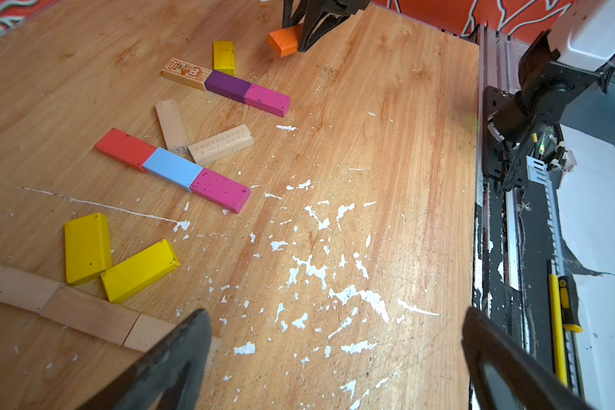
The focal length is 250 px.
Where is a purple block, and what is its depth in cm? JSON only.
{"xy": [223, 84], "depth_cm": 36.7}
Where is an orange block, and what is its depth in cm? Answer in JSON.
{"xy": [283, 40], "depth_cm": 34.0}
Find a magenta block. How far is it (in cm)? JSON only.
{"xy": [221, 190], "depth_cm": 29.4}
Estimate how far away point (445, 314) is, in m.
0.290
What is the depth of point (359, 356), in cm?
25.6
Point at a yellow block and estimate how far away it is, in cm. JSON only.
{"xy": [151, 264], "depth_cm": 24.9}
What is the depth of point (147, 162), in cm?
29.3
